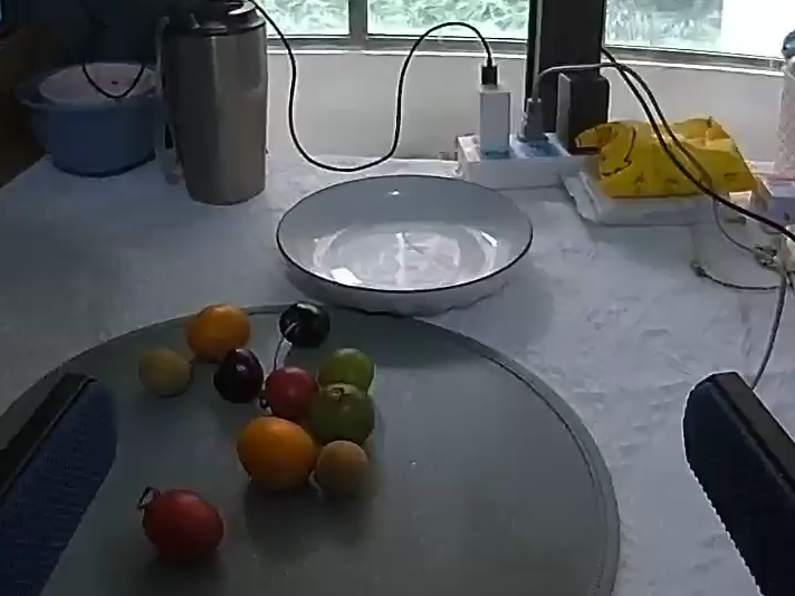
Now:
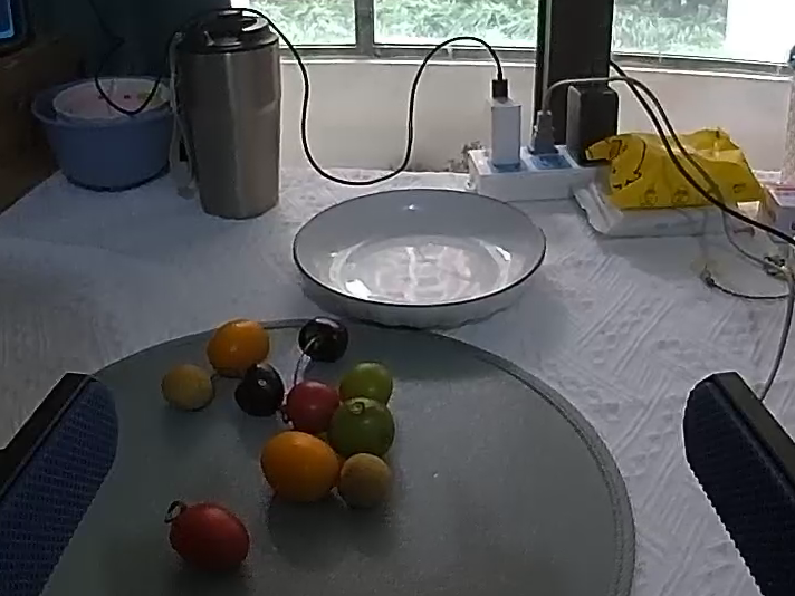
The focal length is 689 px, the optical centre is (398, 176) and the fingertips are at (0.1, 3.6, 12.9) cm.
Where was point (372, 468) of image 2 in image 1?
[350, 455]
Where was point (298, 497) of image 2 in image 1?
[275, 484]
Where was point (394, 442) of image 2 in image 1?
[374, 429]
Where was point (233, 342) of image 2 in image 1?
[213, 326]
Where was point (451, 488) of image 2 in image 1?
[430, 477]
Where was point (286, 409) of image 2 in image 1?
[265, 394]
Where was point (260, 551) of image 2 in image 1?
[235, 540]
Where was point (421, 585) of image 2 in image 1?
[399, 576]
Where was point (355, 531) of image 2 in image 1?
[332, 521]
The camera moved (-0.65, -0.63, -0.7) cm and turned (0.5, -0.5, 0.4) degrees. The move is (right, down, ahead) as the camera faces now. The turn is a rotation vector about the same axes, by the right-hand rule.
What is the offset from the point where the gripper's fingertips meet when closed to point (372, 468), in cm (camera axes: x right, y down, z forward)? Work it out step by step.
In image 1: (350, 455)
Lens distortion: too large to triangulate
Depth by eye ≈ 29.0 cm
Right of the camera ≈ -1.2 cm
Down from the camera ≈ 13.1 cm
From the fingertips = (right, down, depth) − fingertips = (-1.2, 13.1, 29.0) − (0.1, 3.6, 12.9) = (-1.3, 9.5, 16.1) cm
Between the fingers? no
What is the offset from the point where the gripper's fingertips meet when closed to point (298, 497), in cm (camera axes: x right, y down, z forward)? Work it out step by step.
In image 1: (275, 484)
Lens distortion: too large to triangulate
Depth by eye ≈ 28.6 cm
Right of the camera ≈ -4.5 cm
Down from the camera ≈ 14.5 cm
From the fingertips = (right, down, depth) − fingertips = (-4.5, 14.5, 28.6) − (0.1, 3.6, 12.9) = (-4.6, 10.9, 15.7) cm
Between the fingers? no
